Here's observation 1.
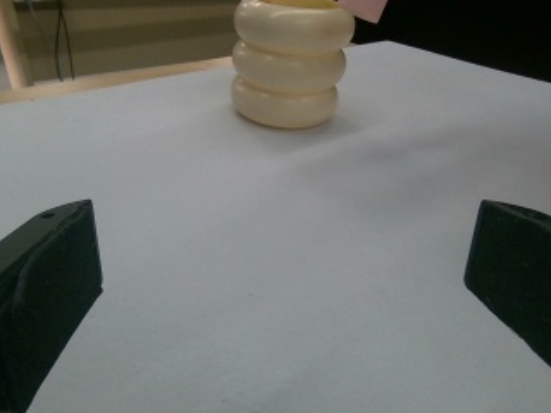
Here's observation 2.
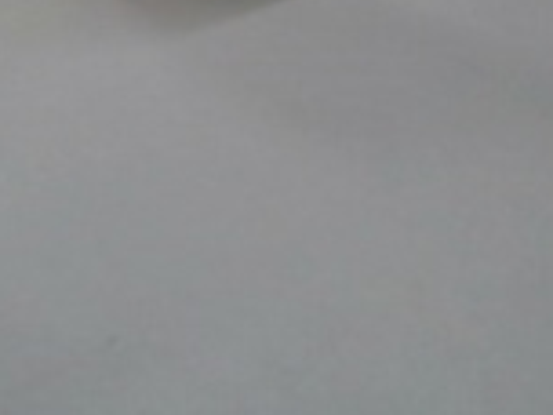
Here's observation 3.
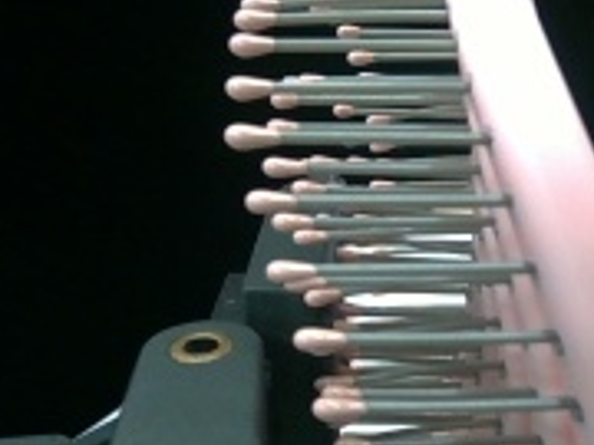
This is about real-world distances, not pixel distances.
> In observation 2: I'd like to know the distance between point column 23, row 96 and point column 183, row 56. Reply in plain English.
I get 62mm.
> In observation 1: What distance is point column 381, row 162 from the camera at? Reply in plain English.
Roughly 310mm from the viewpoint.
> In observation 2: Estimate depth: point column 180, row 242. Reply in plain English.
Around 208mm.
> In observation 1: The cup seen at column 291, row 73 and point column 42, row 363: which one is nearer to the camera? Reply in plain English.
Closer: point column 42, row 363
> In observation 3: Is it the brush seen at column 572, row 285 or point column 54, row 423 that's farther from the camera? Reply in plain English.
That would be point column 54, row 423.
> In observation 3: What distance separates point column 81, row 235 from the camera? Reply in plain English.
Close to 1194mm.
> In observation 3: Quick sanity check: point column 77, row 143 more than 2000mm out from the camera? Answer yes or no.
No.
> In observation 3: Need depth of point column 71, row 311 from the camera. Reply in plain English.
It's roughly 1207mm from the lens.
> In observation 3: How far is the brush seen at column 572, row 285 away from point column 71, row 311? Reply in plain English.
My estimate is 1214mm.
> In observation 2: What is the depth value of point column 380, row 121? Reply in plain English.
About 266mm.
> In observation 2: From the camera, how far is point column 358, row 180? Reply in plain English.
Roughly 240mm.
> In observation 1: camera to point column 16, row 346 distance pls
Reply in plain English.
Roughly 58mm from the viewpoint.
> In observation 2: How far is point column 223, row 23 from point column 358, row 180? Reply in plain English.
Approximately 102mm.
